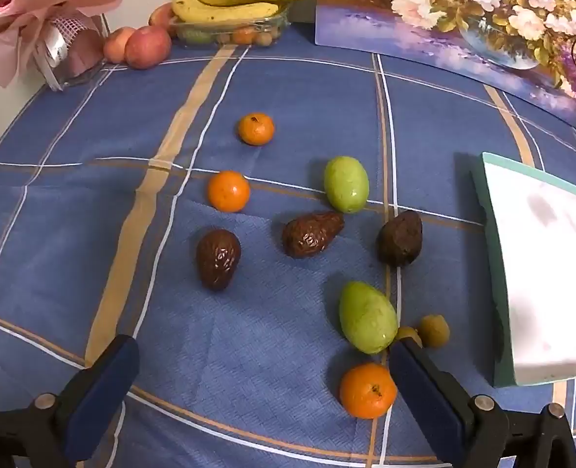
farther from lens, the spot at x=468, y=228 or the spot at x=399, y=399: the spot at x=468, y=228
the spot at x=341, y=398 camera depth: 17.4 centimetres
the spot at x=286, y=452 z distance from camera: 16.7 centimetres
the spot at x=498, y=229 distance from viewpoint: 22.0 centimetres
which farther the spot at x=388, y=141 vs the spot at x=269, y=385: the spot at x=388, y=141
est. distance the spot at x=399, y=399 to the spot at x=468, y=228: 17.1 centimetres
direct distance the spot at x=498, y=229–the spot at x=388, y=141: 14.7 centimetres
